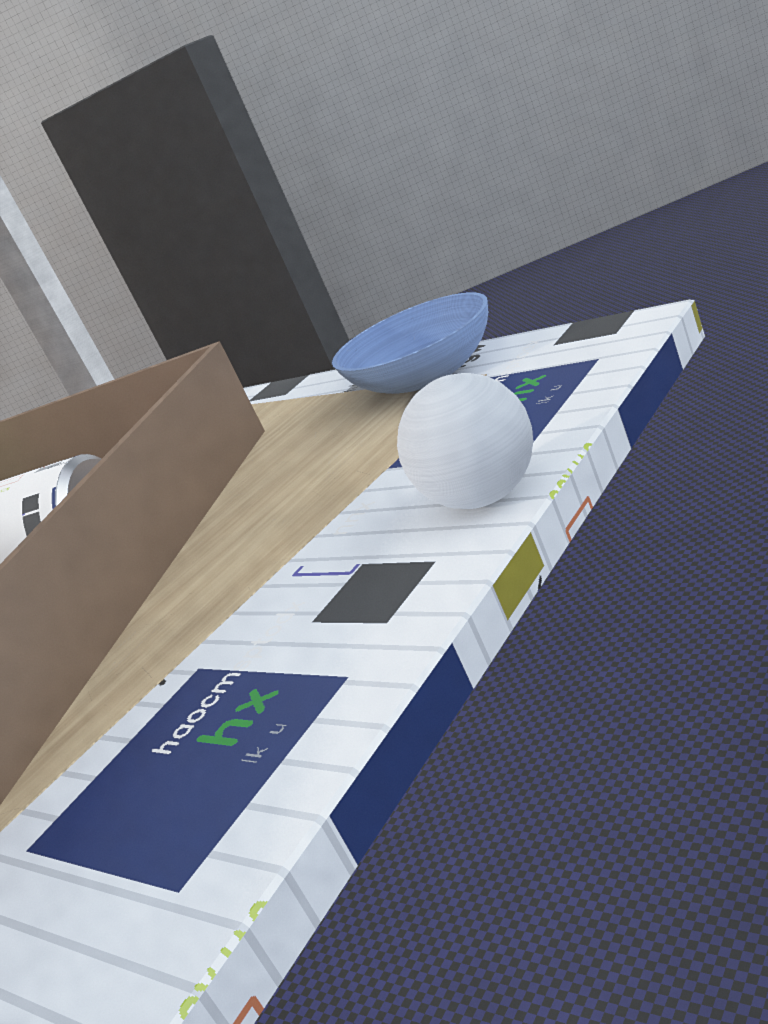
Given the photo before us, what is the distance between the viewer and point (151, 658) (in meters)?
0.510

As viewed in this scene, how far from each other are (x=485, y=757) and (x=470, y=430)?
3.045ft

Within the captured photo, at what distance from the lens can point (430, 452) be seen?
474 mm

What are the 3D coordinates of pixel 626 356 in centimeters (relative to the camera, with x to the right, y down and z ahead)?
(14.4, -9.2, 60.4)

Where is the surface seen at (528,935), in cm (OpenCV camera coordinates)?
(15.0, 43.9, 105.4)

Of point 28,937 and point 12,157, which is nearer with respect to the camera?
point 28,937

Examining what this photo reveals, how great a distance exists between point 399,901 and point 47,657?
790mm

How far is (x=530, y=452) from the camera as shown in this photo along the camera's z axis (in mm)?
490

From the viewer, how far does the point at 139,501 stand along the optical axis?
0.595 metres

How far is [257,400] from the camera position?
2.777 ft

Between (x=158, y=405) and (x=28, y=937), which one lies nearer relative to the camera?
(x=28, y=937)

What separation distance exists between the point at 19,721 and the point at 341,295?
3019mm

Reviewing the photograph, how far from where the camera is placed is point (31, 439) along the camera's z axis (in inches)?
31.66

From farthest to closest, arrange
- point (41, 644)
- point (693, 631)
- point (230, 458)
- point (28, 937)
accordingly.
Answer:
point (693, 631)
point (230, 458)
point (41, 644)
point (28, 937)

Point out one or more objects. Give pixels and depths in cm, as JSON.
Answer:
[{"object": "bowl", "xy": [411, 338], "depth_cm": 75.7}]

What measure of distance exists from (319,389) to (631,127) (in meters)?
2.763

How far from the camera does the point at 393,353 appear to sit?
29.69 inches

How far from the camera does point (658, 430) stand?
6.323 feet
